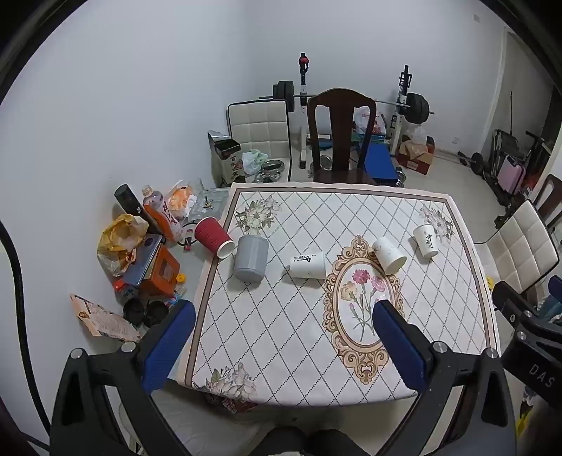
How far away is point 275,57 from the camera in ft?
5.05

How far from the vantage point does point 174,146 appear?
747 mm

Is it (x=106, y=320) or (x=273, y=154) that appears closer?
(x=106, y=320)

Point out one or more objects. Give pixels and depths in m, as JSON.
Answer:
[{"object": "dark wooden chair", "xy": [340, 133], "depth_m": 1.120}, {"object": "patterned table", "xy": [281, 326], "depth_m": 0.465}, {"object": "grey cup", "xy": [250, 258], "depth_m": 0.501}, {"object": "red ribbed cup", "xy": [214, 237], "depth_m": 0.557}, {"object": "plain white cup", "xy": [389, 255], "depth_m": 0.486}, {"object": "barbell rack", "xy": [404, 105], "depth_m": 1.466}]

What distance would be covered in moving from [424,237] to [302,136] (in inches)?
77.70

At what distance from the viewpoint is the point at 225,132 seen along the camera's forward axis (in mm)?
1229

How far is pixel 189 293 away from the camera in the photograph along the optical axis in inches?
21.02

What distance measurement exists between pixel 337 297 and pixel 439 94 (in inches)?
100.29

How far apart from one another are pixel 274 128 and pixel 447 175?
198.8cm

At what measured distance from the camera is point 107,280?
1.487ft

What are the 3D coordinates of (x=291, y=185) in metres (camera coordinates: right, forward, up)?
(0.032, 0.749, 0.188)

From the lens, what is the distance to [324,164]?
173.9 centimetres

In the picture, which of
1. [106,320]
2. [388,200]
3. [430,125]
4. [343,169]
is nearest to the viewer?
[106,320]

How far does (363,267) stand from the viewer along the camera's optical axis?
0.54 meters

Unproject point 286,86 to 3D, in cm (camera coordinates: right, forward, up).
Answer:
(3.5, 151.5, 129.9)

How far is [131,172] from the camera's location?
533 millimetres

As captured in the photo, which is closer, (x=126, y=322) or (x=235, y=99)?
(x=126, y=322)

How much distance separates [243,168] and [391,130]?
1687mm
